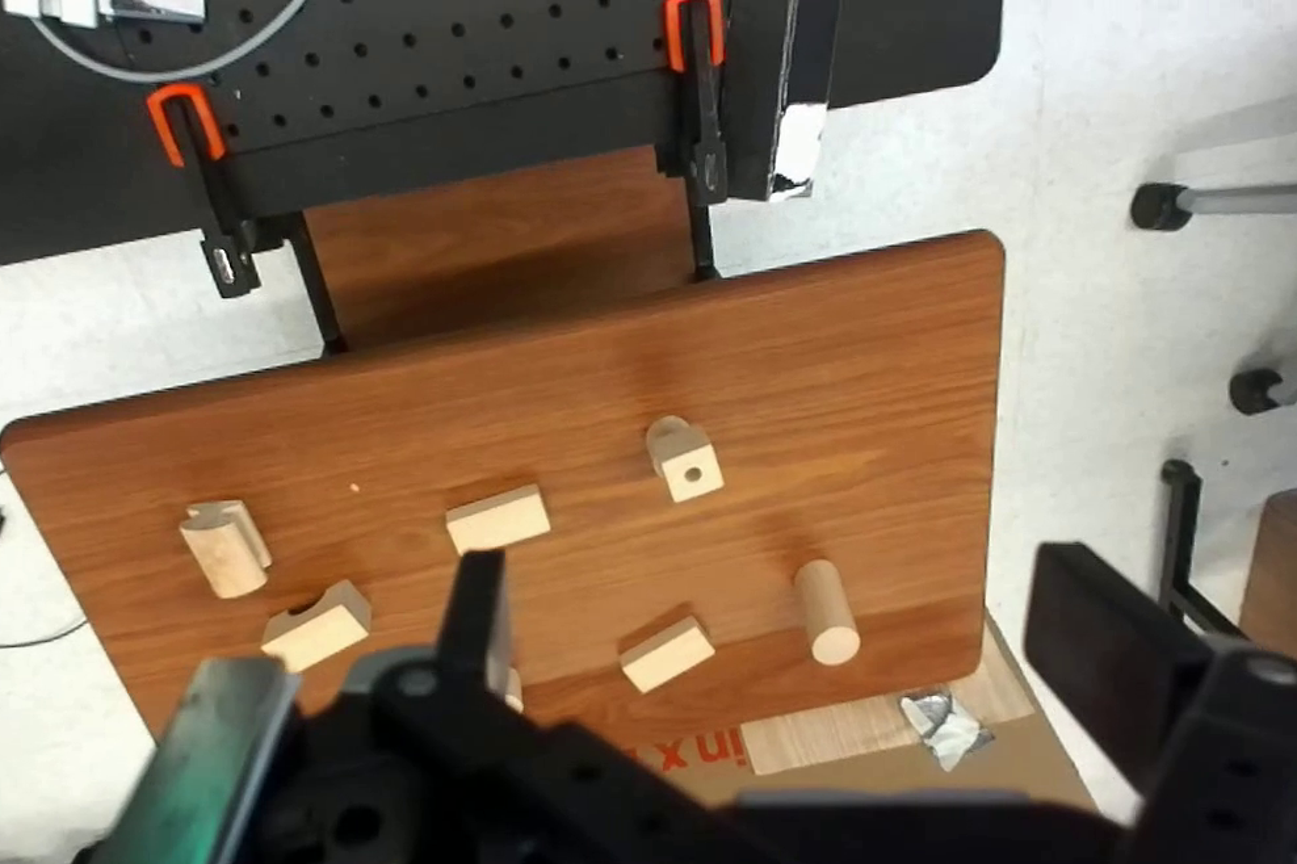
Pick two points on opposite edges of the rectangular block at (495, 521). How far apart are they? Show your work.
Physical size ≈ 6.2 cm
Opposite edges: (451, 536), (543, 506)
Size in pixels = √((543 − 451)² + (536 − 506)²) = 97 px
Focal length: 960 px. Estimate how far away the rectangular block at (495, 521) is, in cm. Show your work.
Distance from the camera = focal length × physical size / size in pixels = 960 × 6.2 / 97 = 61.4 cm
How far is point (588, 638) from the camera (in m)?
0.666
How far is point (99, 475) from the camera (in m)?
0.566
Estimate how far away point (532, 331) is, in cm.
55.5
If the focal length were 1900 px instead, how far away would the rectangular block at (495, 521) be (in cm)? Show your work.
Distance from the camera = focal length × physical size / size in pixels = 1900 × 6.2 / 97 = 121.4 cm
